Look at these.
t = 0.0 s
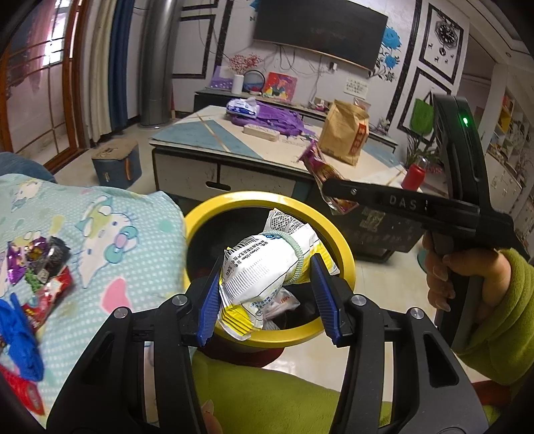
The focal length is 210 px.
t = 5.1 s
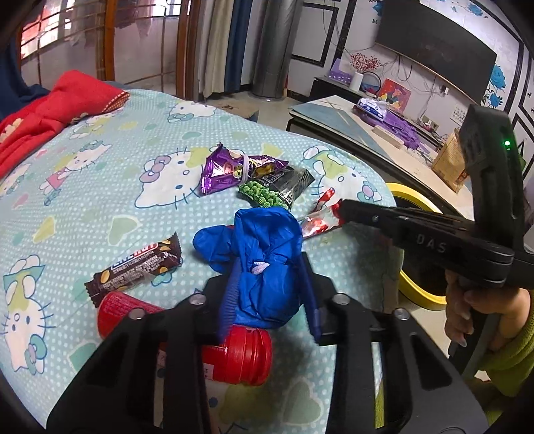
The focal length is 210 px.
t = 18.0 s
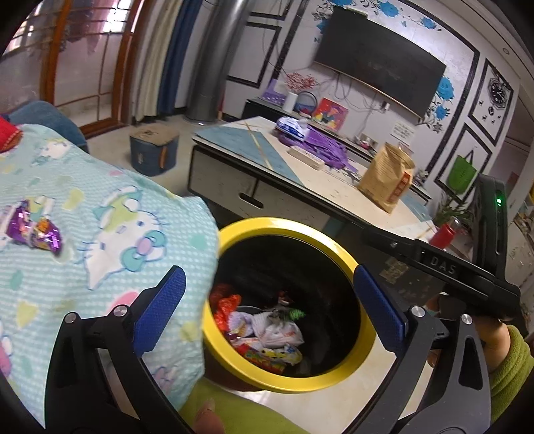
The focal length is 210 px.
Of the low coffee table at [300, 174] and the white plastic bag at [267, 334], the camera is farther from the low coffee table.
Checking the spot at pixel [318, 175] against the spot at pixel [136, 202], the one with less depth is the spot at pixel [136, 202].
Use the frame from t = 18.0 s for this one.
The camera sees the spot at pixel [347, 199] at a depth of 0.715 meters.
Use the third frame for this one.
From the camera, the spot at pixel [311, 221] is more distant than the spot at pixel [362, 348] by 0.532 meters.
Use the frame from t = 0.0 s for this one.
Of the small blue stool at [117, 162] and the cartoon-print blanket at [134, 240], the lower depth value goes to the cartoon-print blanket.
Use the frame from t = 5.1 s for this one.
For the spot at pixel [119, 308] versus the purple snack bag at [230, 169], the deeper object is the purple snack bag at [230, 169].
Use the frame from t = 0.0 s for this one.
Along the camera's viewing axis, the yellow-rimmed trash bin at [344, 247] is 0.316 meters out.
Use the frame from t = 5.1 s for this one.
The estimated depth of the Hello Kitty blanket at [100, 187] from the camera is 0.166 meters.
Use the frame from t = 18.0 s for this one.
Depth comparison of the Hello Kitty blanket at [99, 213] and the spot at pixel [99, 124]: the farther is the spot at pixel [99, 124].
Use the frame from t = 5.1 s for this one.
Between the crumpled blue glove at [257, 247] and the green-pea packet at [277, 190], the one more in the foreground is the crumpled blue glove.
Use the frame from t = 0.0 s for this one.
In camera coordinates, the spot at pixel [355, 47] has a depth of 1.373 meters.
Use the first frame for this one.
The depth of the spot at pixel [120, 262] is 0.153 meters.
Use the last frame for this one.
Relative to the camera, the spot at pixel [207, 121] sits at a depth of 2.118 meters.
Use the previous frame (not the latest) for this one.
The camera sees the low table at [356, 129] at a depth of 0.788 meters.
